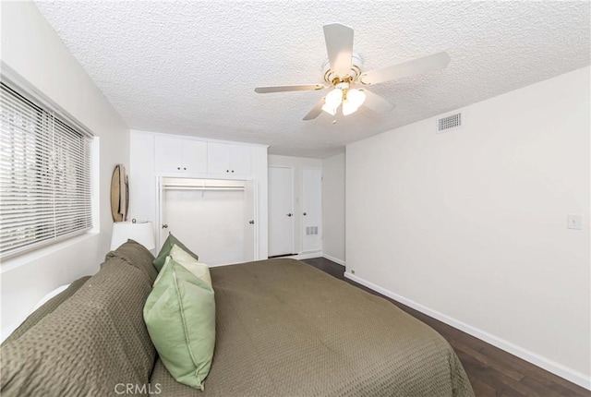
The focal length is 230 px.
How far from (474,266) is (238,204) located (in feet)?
11.2

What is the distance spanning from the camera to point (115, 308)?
905mm

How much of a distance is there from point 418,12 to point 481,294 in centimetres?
244

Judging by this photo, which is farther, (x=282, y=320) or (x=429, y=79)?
(x=429, y=79)

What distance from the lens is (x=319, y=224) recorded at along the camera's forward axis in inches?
208

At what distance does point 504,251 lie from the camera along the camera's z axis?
2094 millimetres

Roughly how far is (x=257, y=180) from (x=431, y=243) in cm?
261

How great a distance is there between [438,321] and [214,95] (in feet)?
10.7

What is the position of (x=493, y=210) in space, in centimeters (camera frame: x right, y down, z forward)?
(183, 11, 216)

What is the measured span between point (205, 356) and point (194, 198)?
3196mm

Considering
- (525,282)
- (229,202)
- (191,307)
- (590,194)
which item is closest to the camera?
(191,307)

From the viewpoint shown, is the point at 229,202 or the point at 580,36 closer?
the point at 580,36

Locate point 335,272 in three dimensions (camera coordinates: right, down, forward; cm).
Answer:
(72, 133, 420)

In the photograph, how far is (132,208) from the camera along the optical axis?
3078 millimetres

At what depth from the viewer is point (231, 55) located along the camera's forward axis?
59.1 inches

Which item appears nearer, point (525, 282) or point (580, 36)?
point (580, 36)

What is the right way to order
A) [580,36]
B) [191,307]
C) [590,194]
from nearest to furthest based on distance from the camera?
1. [191,307]
2. [580,36]
3. [590,194]

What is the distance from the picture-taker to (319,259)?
5.00 m

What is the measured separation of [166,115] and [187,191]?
1512 millimetres

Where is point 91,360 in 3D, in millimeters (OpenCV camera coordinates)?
(-599, 477, 688)

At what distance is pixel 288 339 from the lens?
4.07 ft

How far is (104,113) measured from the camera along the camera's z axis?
6.83ft

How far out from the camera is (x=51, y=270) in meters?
1.22
